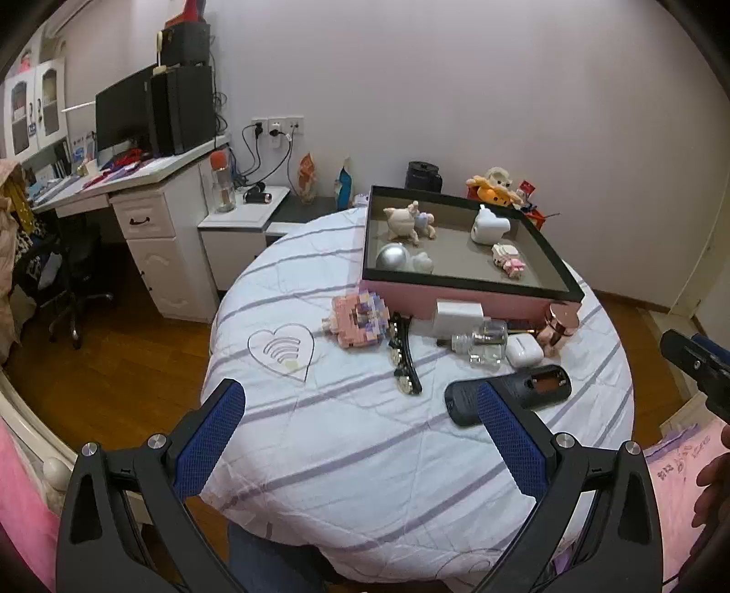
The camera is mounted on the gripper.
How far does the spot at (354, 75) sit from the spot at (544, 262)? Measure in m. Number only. 1.049
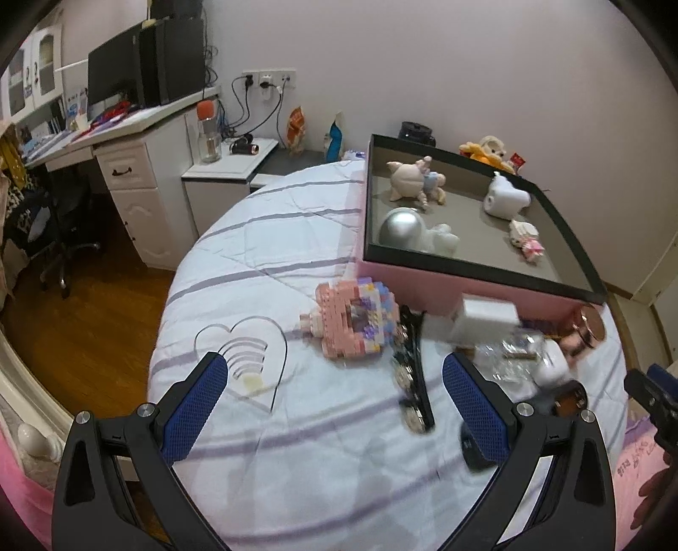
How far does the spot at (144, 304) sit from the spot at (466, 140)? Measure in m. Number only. 1.639
